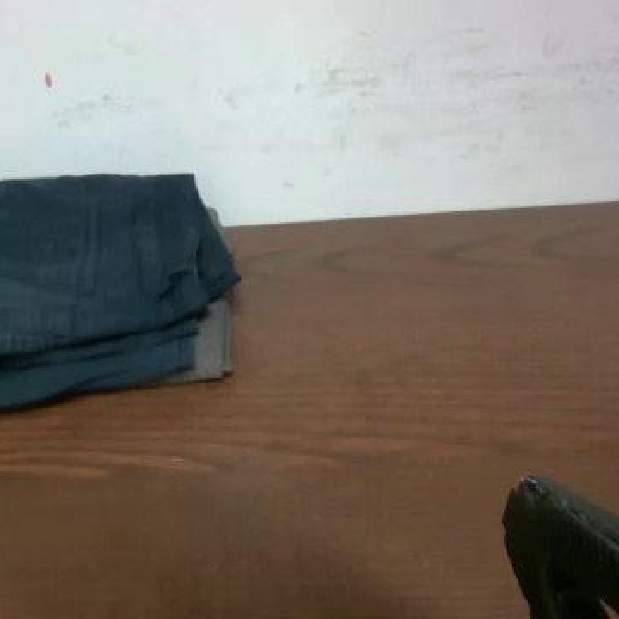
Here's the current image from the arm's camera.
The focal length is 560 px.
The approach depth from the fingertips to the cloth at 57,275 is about 32 centimeters.
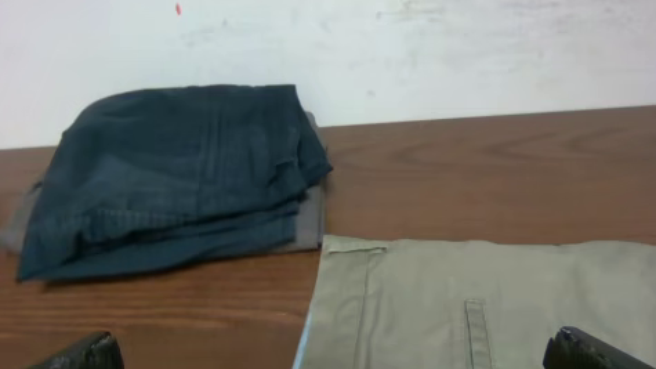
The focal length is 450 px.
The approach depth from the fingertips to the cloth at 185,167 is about 32 centimeters.
